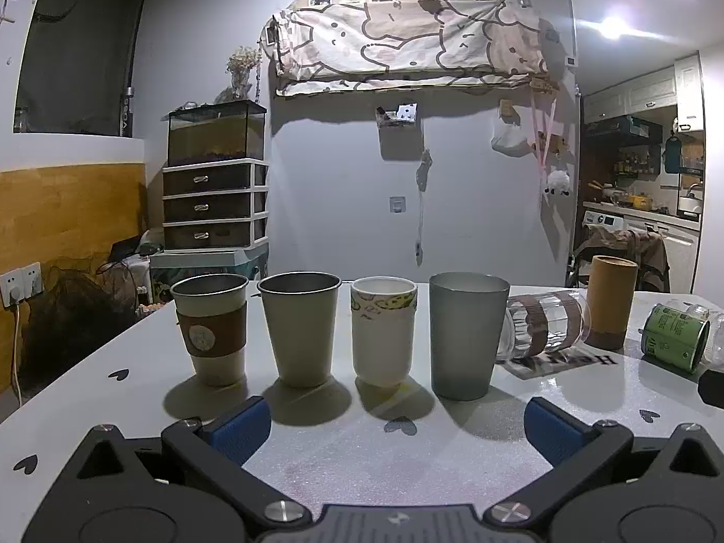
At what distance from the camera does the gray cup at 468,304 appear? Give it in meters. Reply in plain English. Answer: The gray cup at 468,304 has a depth from the camera of 0.321 m.
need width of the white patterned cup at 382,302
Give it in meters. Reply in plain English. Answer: A gripper closing on the white patterned cup at 382,302 needs an opening of about 0.057 m.
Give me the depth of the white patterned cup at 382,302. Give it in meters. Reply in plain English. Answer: From where the picture was taken, the white patterned cup at 382,302 is about 0.335 m away.
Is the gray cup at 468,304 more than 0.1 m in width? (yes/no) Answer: No
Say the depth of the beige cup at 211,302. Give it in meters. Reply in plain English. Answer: The scene depth at the beige cup at 211,302 is 0.321 m.
